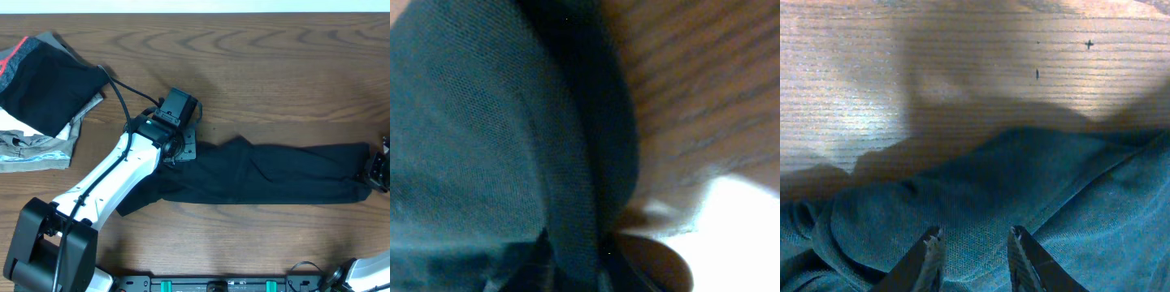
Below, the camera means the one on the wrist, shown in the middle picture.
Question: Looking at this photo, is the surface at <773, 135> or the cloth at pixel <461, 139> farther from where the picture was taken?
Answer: The cloth at pixel <461, 139>

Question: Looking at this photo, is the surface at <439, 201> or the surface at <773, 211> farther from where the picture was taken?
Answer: The surface at <439, 201>

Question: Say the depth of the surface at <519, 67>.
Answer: Roughly 3.0 in

